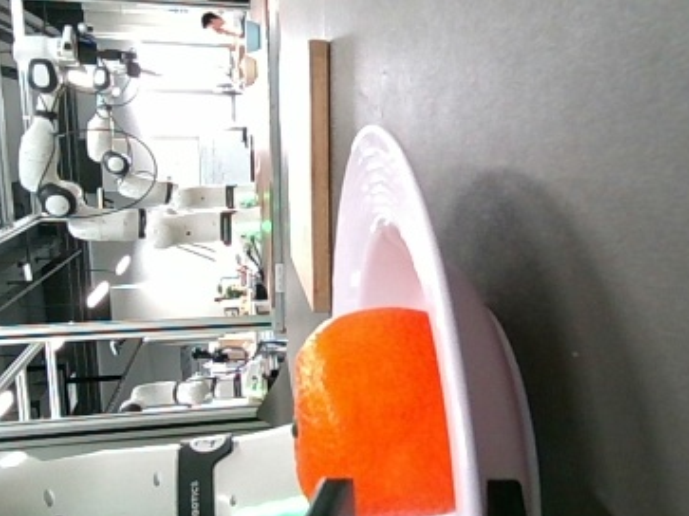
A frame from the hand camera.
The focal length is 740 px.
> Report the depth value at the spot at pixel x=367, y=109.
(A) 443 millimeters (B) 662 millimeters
A
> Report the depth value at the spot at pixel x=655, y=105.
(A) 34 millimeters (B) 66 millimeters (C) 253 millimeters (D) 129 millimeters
D
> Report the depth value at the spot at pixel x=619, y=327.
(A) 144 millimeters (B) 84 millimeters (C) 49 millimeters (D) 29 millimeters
A
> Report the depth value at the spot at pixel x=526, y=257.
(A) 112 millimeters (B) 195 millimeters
B
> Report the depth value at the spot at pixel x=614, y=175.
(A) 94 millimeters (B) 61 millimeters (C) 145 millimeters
C
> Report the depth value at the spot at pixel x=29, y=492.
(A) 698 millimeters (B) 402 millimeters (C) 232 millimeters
A
